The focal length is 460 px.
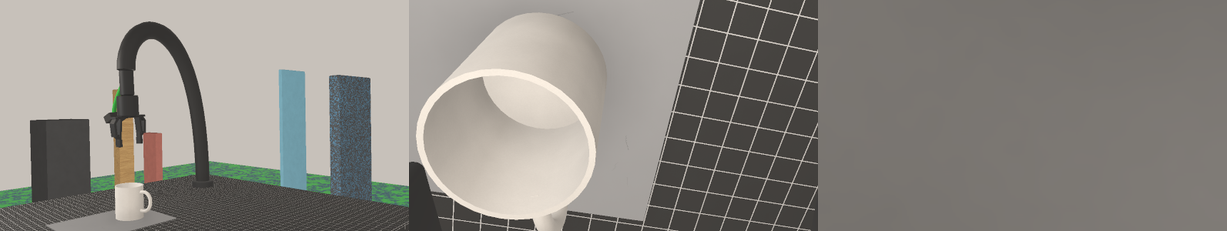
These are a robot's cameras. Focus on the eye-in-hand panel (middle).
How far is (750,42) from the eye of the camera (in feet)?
0.909

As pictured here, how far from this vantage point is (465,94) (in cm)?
26.0

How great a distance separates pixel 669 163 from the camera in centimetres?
32.1

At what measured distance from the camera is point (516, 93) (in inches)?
11.57

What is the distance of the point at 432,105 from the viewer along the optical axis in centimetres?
20.3

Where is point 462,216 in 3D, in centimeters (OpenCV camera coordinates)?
(-11.0, 7.5, 34.9)

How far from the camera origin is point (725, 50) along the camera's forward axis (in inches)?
11.04

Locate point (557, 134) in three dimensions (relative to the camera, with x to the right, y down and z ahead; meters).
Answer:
(-0.035, 0.012, 0.296)

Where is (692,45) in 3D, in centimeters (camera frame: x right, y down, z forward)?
(4.9, -4.3, 28.0)

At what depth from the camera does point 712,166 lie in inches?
12.60

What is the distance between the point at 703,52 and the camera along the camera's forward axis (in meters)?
0.282

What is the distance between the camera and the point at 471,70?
0.196 m
